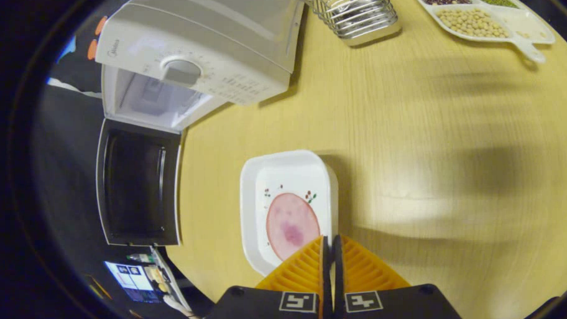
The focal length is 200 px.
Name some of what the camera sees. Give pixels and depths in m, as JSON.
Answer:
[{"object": "counter", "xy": [423, 136], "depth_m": 0.130}]

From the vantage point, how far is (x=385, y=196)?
14.7 centimetres

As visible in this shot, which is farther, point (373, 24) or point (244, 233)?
point (244, 233)

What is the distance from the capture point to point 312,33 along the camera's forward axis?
0.233 metres

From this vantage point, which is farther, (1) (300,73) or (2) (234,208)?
(2) (234,208)

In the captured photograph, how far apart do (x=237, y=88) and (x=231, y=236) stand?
0.802 feet

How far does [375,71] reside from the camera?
16.4 cm

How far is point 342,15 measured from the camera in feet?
0.483

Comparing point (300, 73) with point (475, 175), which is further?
point (300, 73)

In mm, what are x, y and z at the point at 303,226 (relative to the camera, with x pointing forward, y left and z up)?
(177, -17, -71)

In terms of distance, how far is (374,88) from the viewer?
0.163 meters

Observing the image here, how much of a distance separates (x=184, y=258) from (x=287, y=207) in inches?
20.16

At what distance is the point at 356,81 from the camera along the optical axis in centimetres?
17.7

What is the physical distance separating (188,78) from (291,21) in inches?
6.91

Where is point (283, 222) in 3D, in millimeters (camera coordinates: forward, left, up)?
(197, 2, -73)

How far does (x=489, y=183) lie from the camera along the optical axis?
0.284 feet

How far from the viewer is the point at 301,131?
21.8cm

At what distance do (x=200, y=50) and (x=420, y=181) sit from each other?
21.9cm
